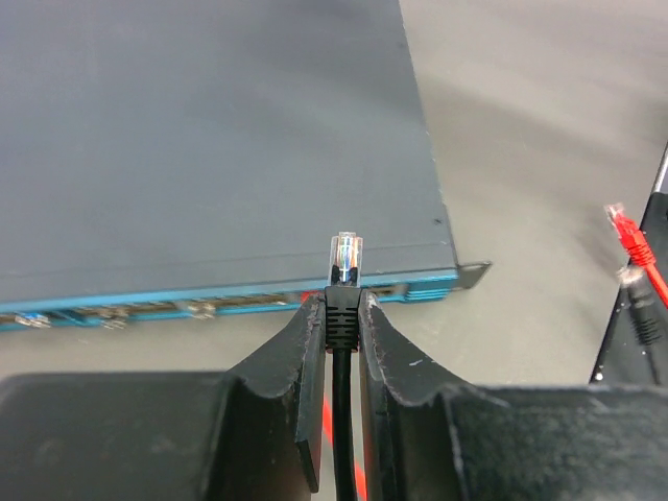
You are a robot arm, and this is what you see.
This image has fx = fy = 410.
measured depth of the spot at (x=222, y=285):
22 centimeters
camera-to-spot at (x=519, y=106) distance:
33 centimeters
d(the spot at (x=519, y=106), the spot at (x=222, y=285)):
27 centimeters
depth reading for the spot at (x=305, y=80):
29 centimeters
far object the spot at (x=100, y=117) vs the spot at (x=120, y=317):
the spot at (x=100, y=117)
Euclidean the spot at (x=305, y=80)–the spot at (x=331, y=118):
4 centimeters
